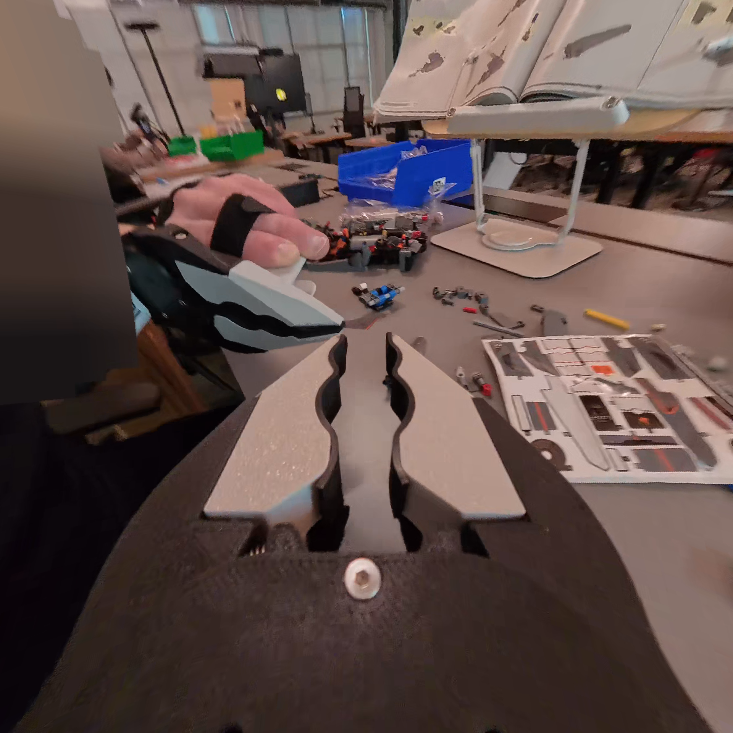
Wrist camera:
How far apart, point to point, are the yellow axle at (x=604, y=319) and the white stand at (x=515, y=246) in cm? Digits only. Answer: 20.8
delta depth the white stand at (x=515, y=246) vs the open instruction book at (x=555, y=59) in cm? Digits only. Answer: 14.2
Is the yellow axle at (x=604, y=319) nearer than 16 cm to the camera or not? Reply YES or NO. Answer: NO.
Kindly provide the distance between the sticker sheet at (x=611, y=404) and the point at (x=429, y=59). Report lengths in cm. Digits only. Answer: 55.9
Distance of the partly built dark model at (x=373, y=242) from the lens in cm? Digits only. Answer: 45.6
What's the front-to-back distance from the sticker sheet at (x=611, y=404) to the point at (x=594, y=217), relative to the camera in cm? Digits only. Answer: 33.3
Tell me if the point at (x=60, y=575) is beyond 10 cm from the camera. Reply YES or NO. Answer: YES.
